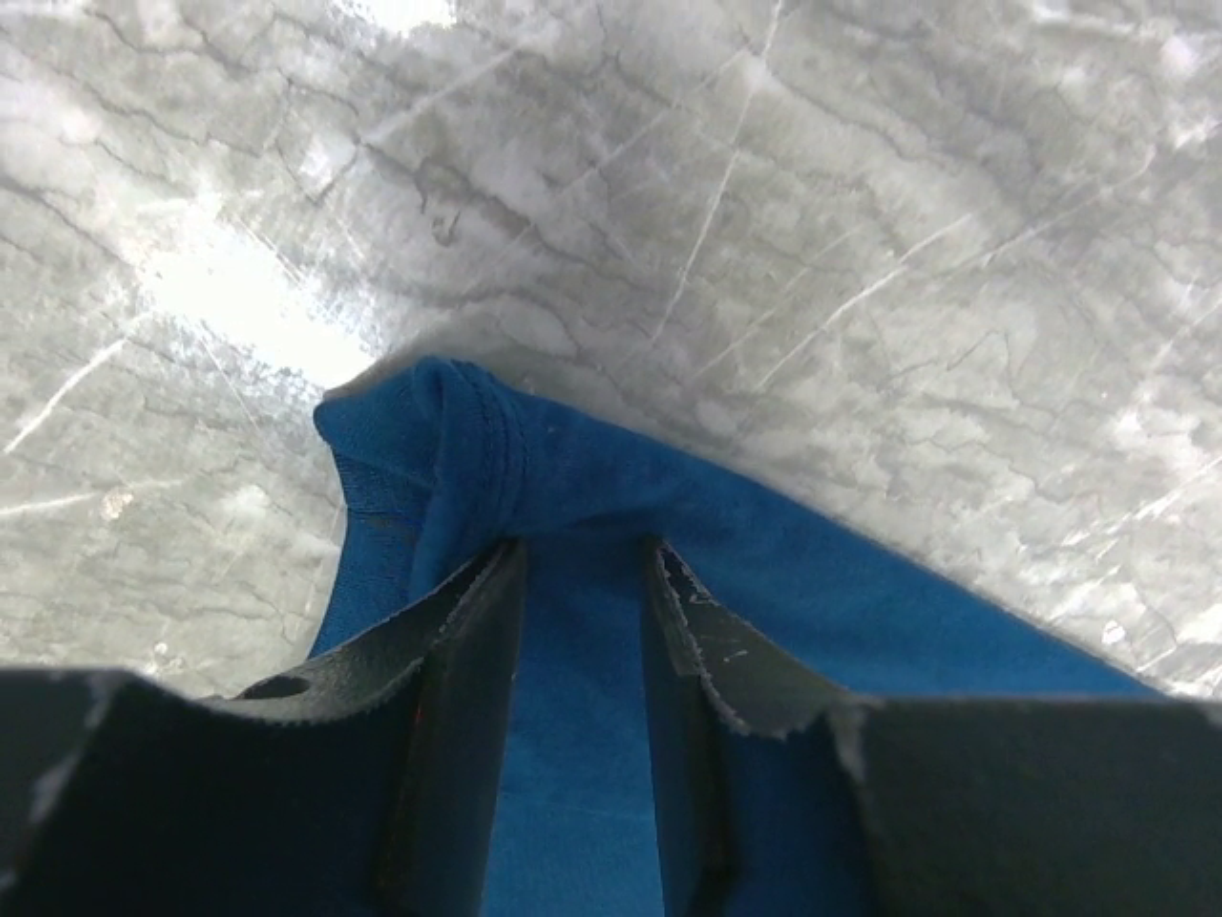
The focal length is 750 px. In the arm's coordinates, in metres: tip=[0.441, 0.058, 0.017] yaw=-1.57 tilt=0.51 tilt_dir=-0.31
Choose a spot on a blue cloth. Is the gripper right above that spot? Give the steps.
Blue cloth: pixel (455, 463)
Where the gripper would land: (576, 545)
Error right in the image ≈ -0.022 m
Error up in the image ≈ 0.021 m
Image right, in the arm's axes = (cos(yaw), sin(yaw)) = (cos(-1.57), sin(-1.57)) = (0.001, -1.000)
Image up, in the arm's axes = (-sin(yaw), cos(yaw)) = (1.000, 0.001)
Move = error right × image right + error up × image up = -0.022 × (0.001, -1.000) + 0.021 × (1.000, 0.001) = (0.021, 0.022) m
New position = tip + move = (0.441, 0.058) + (0.021, 0.022) = (0.462, 0.080) m
Distance to move = √(0.021² + 0.022²) = 0.030 m
Lined up (within 0.02 m)? 0.030 ≥ 0.02, so no
